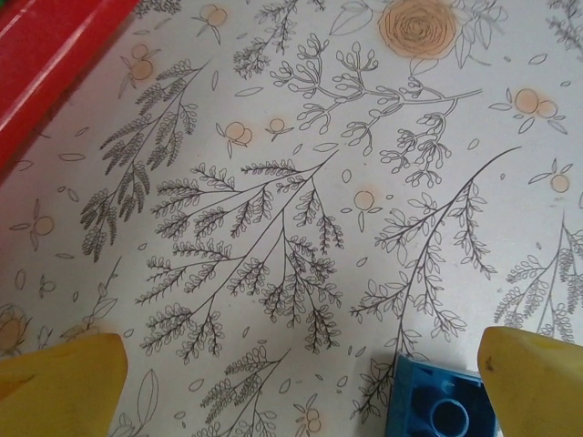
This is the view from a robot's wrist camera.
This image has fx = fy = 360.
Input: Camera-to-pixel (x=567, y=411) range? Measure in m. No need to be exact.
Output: Depth: 0.06 m.
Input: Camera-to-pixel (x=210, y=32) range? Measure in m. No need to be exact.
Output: Depth: 0.18 m.
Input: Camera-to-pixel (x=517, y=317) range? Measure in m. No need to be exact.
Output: Depth: 0.15 m.
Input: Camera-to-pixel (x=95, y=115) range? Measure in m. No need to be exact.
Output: Depth: 0.18 m.
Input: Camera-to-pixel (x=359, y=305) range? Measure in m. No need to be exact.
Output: Depth: 0.15 m.
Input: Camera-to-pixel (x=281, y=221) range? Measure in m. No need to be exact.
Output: Depth: 0.16 m.
